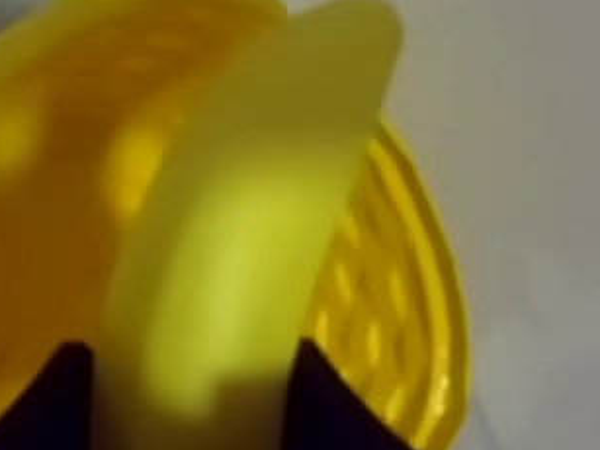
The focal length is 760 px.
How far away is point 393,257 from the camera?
0.748 feet

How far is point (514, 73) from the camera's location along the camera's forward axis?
0.244 metres

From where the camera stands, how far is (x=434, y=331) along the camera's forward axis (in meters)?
0.232

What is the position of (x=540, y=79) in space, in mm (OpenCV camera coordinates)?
(80, -48, 240)

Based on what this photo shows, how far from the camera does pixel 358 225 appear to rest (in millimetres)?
227

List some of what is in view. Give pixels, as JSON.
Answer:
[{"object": "pale yellow banana", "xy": [245, 229]}]

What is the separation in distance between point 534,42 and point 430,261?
0.256 ft

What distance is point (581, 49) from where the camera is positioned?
0.730 ft

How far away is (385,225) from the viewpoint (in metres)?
0.227

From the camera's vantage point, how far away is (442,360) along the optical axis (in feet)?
0.764

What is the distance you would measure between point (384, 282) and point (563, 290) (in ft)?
0.347

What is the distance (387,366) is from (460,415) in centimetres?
3.0

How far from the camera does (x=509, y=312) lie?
0.324 meters

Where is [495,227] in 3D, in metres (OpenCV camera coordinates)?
(0.078, 0.001, 0.296)
